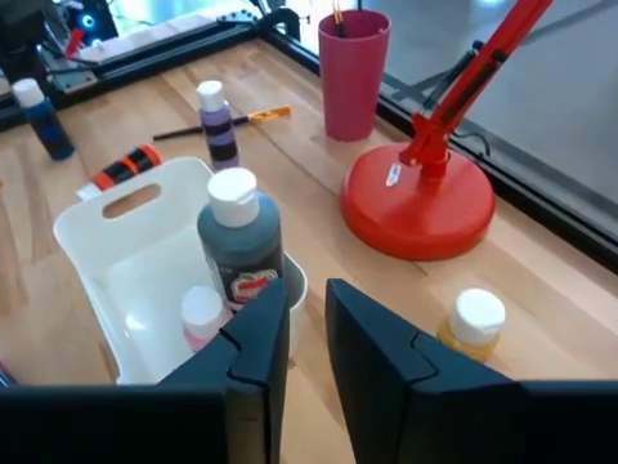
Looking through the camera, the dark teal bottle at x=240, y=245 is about 23 cm away.
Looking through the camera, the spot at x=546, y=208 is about 41 cm away.
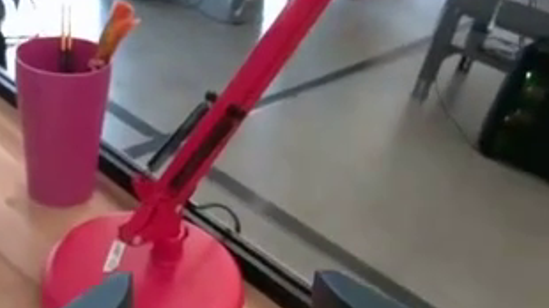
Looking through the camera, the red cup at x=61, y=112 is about 43 cm away.
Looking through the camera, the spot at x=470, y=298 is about 184 cm away.
